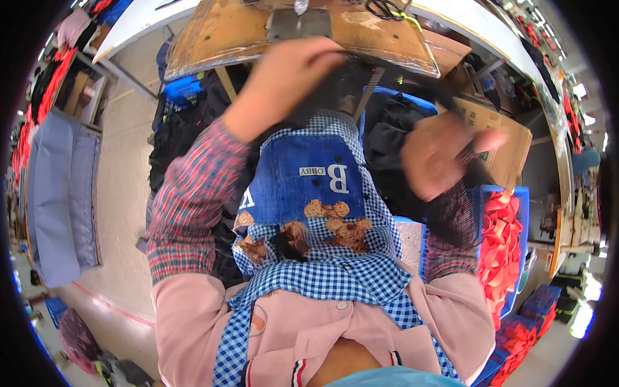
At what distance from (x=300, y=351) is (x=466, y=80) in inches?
63.68

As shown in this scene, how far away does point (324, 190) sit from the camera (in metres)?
0.434

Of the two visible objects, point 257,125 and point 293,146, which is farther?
point 293,146

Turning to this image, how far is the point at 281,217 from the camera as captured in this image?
0.403m

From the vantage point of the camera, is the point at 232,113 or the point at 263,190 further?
the point at 263,190

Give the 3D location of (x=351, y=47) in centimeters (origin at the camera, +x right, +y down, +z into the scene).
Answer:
(8.1, -28.7, 30.7)

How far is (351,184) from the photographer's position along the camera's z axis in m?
0.426

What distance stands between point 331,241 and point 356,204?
103 mm

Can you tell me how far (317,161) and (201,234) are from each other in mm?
273

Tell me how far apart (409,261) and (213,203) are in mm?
1188

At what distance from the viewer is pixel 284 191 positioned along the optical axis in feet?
1.332

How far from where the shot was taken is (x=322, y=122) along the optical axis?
41.9 centimetres

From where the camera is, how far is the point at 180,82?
75.9 cm

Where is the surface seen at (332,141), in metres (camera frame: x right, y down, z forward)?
(0.048, -0.111, 0.412)

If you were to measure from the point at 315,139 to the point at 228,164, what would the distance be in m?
0.249

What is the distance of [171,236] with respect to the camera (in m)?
0.207

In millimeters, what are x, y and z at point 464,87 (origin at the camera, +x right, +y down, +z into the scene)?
(1051, -730, 896)

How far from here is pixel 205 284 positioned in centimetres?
19.2

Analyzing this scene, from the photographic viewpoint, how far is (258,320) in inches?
6.67

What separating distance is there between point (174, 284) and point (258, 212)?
0.268 metres
